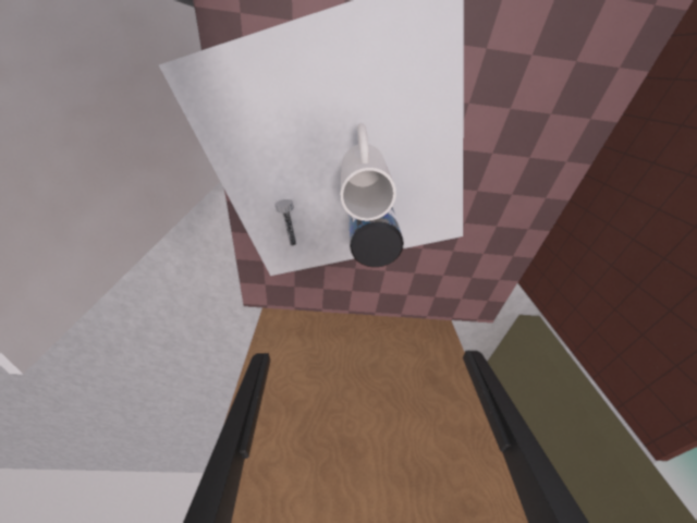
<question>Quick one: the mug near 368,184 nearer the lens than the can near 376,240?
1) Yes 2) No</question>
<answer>2</answer>
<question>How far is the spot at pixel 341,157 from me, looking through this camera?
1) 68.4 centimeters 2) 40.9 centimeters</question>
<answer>2</answer>
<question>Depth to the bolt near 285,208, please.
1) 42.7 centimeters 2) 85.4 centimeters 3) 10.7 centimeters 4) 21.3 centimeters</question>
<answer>1</answer>
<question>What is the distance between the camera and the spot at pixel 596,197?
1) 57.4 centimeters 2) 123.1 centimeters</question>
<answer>1</answer>
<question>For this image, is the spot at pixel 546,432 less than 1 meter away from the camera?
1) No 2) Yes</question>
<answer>1</answer>
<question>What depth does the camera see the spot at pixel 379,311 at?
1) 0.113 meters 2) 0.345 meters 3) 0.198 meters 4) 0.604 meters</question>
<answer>4</answer>
